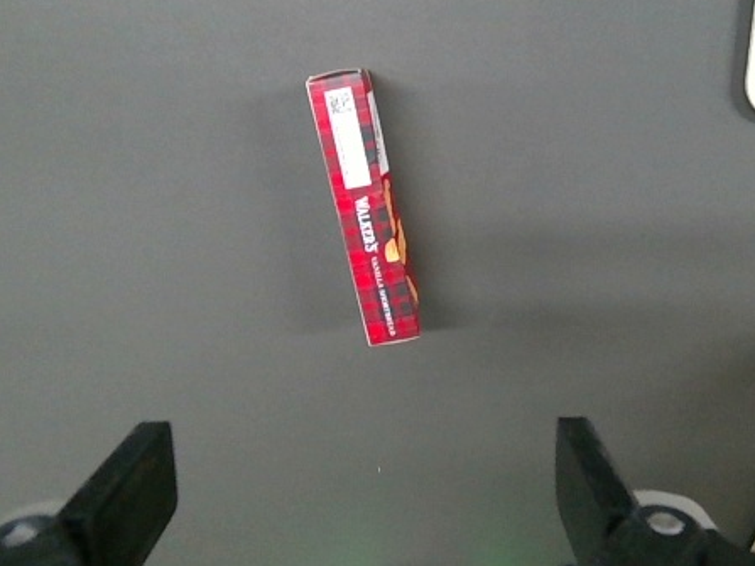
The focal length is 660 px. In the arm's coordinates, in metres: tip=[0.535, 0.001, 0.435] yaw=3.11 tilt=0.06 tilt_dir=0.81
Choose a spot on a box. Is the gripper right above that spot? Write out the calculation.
Box: pixel (342, 95)
Going straight down, the gripper lands at: (411, 170)
Error right in the image ≈ -0.047 m
Error up in the image ≈ 0.070 m
Image right, in the arm's axes = (cos(yaw), sin(yaw)) = (cos(3.11), sin(3.11)) = (-1.000, 0.032)
Image up, in the arm's axes = (-sin(yaw), cos(yaw)) = (-0.032, -1.000)
Move = error right × image right + error up × image up = -0.047 × (-1.000, 0.032) + 0.070 × (-0.032, -1.000) = (0.045, -0.072) m
New position = tip + move = (0.535, 0.001) + (0.045, -0.072) = (0.580, -0.071) m
Distance to move = √(0.045² + (-0.072)²) = 0.085 m
Lined up (within 0.02 m)? 0.085 ≥ 0.02, so no
